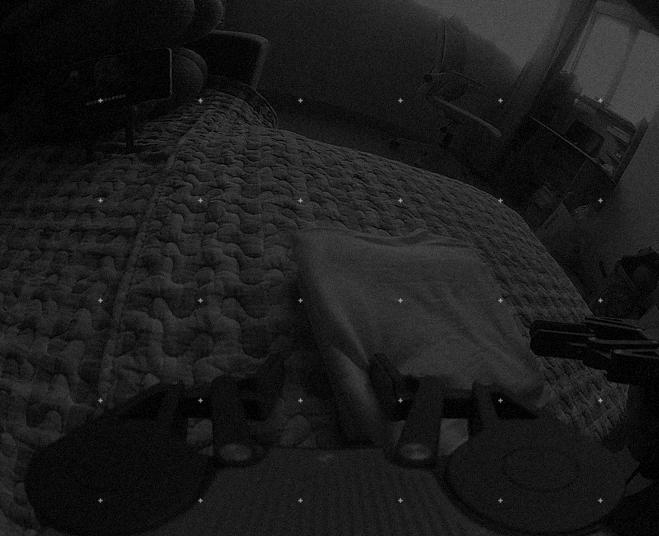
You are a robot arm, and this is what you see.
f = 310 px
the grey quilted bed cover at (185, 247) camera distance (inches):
7.8
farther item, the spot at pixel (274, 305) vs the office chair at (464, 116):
office chair at (464, 116)
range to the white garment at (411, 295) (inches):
8.0
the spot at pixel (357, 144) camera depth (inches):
67.2
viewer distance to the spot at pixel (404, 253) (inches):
9.1
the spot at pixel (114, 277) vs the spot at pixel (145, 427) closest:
spot at pixel (145, 427)
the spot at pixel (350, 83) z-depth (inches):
71.8
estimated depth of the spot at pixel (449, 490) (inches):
1.9
